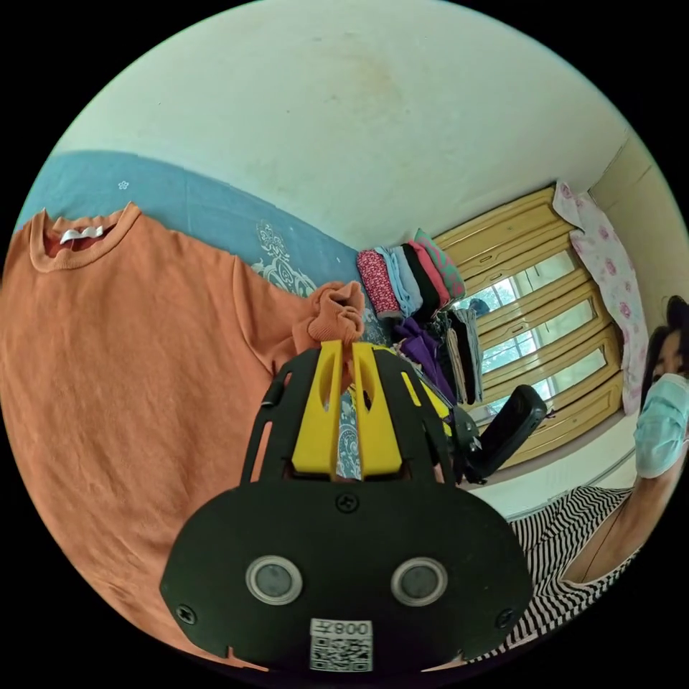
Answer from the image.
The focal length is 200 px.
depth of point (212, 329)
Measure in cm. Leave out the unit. 24.7
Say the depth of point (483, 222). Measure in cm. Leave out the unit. 104.5
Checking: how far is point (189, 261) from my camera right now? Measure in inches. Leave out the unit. 9.4
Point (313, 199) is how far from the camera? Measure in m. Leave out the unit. 0.613
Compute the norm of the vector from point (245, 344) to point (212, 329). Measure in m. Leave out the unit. 0.055
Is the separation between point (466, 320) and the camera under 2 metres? Yes
